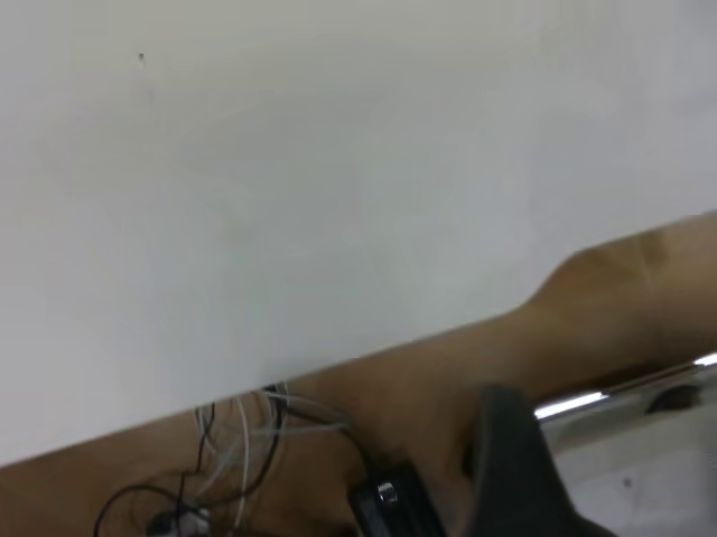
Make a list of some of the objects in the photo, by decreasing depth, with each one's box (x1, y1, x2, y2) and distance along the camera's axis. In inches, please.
1. white cable: [251, 422, 350, 437], 51.2 in
2. white cable: [253, 390, 276, 423], 51.2 in
3. black cable: [286, 406, 378, 477], 51.1 in
4. black power adapter: [348, 462, 445, 537], 49.2 in

